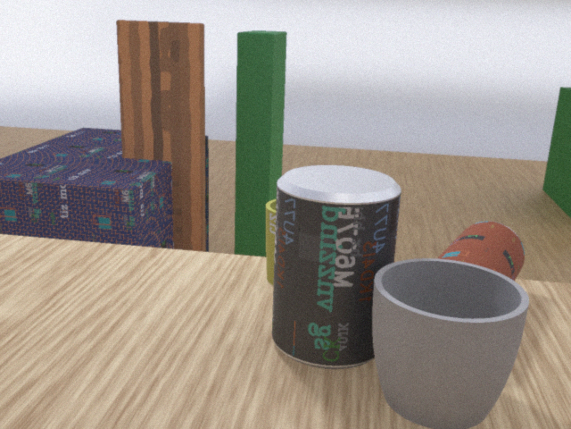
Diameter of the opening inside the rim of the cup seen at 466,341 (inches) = 3
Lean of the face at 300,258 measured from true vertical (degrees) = 0
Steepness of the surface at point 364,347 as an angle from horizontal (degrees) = 90
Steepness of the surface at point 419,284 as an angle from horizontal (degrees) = 88
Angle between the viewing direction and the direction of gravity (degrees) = 72
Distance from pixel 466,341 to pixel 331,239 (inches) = 4
